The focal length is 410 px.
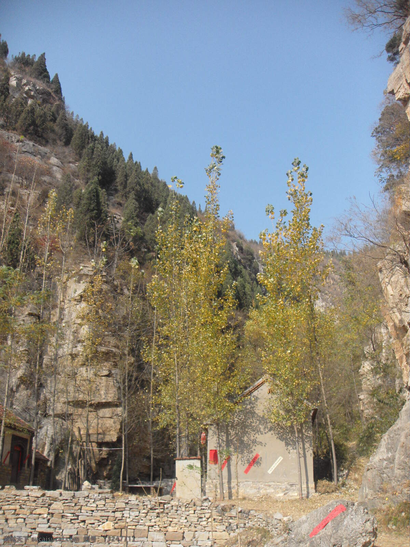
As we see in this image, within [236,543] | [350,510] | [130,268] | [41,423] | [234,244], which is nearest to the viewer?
[350,510]

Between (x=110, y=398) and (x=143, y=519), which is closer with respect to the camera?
(x=143, y=519)

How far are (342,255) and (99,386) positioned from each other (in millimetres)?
15576

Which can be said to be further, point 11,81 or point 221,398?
point 11,81

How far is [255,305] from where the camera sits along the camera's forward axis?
36156 millimetres

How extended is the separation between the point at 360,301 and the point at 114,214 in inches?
919

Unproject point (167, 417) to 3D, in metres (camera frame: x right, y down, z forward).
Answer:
(-1.66, 6.30, 17.91)

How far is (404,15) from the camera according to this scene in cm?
1675

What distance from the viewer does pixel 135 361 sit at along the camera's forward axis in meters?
24.2

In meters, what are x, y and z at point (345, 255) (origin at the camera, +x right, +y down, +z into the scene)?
(7.35, -0.92, 21.33)

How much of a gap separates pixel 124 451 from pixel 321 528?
44.5ft

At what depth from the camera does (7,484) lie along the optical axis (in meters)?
17.1

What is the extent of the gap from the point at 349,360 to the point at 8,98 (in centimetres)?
4521

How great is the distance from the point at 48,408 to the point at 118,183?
2690 cm

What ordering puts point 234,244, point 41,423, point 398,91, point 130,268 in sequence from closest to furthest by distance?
point 398,91 → point 41,423 → point 130,268 → point 234,244

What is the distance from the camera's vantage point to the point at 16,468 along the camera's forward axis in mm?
18578

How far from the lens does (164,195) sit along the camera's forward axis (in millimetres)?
46406

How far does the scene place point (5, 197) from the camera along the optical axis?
31.3 m

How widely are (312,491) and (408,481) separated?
6.38 metres

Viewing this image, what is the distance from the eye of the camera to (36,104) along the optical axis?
48.7 m

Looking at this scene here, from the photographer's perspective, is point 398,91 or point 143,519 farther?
point 398,91

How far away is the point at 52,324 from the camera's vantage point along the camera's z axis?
20250 mm

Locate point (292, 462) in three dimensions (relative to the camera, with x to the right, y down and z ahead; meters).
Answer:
(3.62, 7.82, 16.94)
